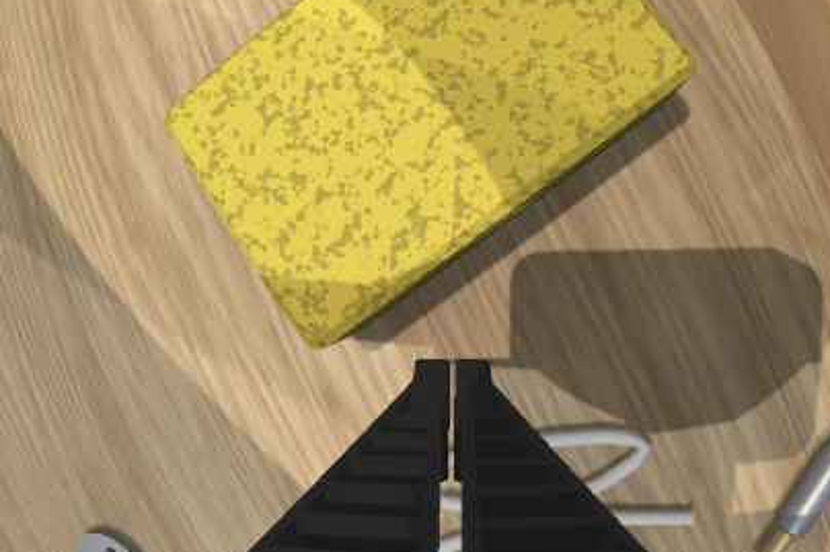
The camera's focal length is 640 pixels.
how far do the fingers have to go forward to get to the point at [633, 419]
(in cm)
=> 1.3 cm
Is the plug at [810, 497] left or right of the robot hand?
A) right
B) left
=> A) right
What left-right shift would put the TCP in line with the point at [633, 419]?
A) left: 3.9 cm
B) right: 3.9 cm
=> B) right: 3.9 cm
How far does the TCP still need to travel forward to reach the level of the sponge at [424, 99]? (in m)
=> 0.008 m
